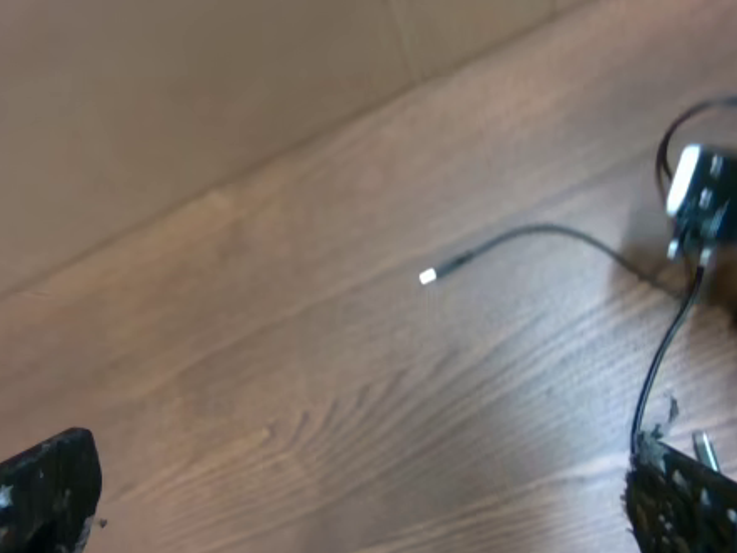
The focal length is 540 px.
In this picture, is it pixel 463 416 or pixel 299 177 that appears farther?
pixel 299 177

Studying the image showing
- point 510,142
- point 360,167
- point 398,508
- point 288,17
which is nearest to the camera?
point 288,17

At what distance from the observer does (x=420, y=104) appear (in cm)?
53.6

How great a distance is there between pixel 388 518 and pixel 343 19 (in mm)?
412

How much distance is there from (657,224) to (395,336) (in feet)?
0.789

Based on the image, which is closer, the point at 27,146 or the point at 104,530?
the point at 27,146

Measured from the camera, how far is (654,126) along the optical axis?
1.535ft

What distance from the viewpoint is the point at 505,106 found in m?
0.511

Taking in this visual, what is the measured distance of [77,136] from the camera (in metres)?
0.452

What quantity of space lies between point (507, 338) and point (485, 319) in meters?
0.024

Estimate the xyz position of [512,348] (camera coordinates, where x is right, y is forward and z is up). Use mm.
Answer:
(121, 457, -60)

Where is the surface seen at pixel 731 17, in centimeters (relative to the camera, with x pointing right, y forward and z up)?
(32.1, 47.2, 23.0)

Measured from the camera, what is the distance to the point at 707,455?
396mm

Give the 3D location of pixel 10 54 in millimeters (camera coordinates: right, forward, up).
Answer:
(-243, 365, 151)

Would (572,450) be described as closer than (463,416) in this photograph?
Yes

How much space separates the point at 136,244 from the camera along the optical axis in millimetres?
590

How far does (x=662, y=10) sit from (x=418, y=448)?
1.483 ft

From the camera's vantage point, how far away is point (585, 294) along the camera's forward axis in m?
0.451

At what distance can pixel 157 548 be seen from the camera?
0.499 meters

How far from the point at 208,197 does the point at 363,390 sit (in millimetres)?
266

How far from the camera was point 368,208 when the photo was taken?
1.721ft

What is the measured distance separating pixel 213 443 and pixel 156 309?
0.152 meters

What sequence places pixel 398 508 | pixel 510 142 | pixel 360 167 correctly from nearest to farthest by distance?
pixel 398 508
pixel 510 142
pixel 360 167
